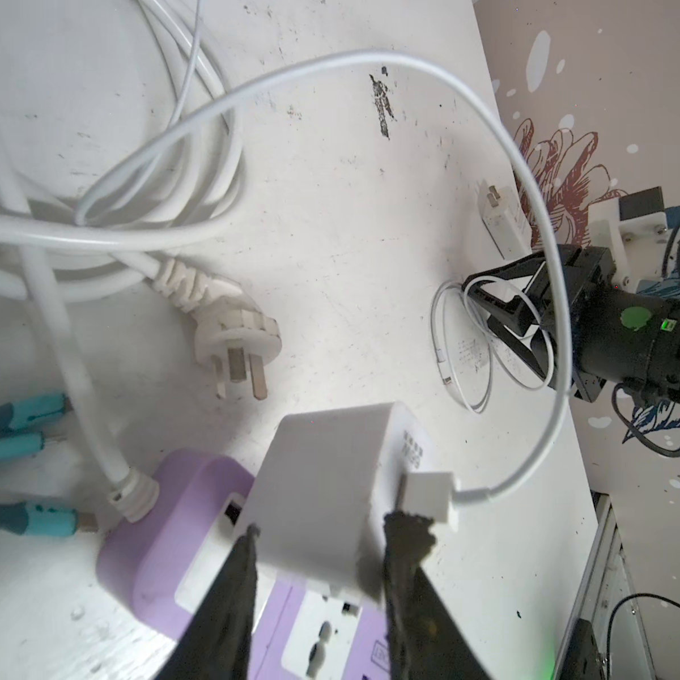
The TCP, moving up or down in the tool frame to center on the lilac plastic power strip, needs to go 2 centimeters down.
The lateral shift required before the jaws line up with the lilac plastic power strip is 5 centimeters to the left.
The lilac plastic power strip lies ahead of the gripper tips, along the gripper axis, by 1 centimeter.
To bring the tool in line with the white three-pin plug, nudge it left.
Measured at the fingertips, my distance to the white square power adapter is 2 centimeters.
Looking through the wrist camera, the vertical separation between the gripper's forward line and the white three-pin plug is 2 centimeters up.
